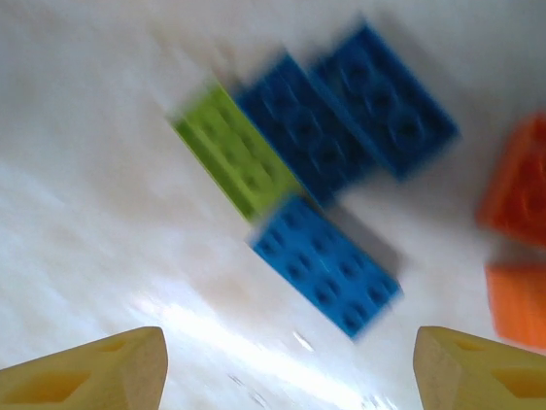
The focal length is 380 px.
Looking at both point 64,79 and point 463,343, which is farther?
point 64,79

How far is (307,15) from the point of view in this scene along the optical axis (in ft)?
0.598

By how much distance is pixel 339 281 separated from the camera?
165mm

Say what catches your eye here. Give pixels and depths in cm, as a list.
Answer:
- loose small studded plastic bricks [322,260]: 16.6 cm
- bench [74,110]: 21.1 cm

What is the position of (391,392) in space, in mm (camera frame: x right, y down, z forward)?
(56, 89, 180)

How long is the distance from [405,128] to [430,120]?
0.034ft

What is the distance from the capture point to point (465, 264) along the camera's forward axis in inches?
6.72

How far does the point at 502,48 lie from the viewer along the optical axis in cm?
16.4

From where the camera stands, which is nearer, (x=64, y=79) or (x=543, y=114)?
(x=543, y=114)

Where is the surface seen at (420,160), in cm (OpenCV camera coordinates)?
(6.0, -1.8, 15.4)

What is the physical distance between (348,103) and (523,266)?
103 millimetres

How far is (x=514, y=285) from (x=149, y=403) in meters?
0.142

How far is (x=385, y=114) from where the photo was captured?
0.158 metres

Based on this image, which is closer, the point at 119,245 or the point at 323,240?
the point at 323,240

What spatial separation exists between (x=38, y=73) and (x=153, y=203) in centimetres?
10.0

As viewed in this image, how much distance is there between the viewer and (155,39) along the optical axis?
7.84 inches

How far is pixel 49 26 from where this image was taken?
0.696 feet

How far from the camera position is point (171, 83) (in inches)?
7.80
